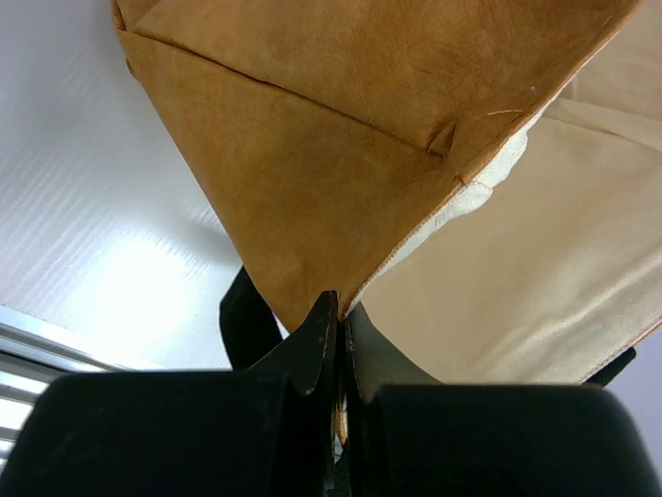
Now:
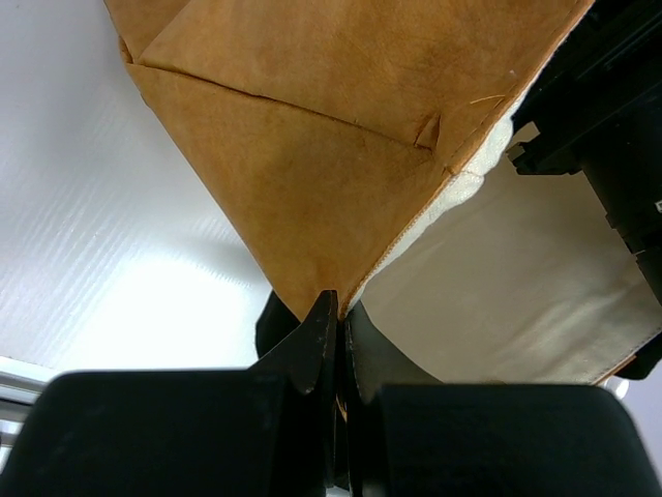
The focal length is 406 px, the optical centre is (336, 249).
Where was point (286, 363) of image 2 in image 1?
on the gripper
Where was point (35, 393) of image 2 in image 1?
[25, 344]
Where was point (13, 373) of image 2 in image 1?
[6, 321]
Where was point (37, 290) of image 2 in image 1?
[38, 239]
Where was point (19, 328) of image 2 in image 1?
[16, 276]
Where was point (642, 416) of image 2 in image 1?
hidden
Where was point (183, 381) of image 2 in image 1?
on the gripper
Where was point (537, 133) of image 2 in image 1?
moved
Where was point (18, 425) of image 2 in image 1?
[5, 374]
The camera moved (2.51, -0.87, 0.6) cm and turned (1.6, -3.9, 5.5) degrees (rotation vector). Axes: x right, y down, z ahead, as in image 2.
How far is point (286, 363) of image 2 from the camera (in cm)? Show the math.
In image 1: it moves with the camera, so can't triangulate
Estimated depth ≈ 8.2 cm
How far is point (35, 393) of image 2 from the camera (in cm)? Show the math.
In image 1: (25, 344)
Lens distortion: small
With the camera's turn undone = (25, 344) rotated by (-1.6, 3.9, -5.5) degrees = (75, 378)
Shift in x = 75 - 35 = 40 px
Pixels from centre = 75 - 336 = -261 px
Depth = (focal length · move right - pixels from centre · move ahead) / shift = (406 · 2.51 - (-261) · 0.6) / 40 = (1019.06 - (-156.6)) / 40 = 1175.66 / 40 = 29.4 cm
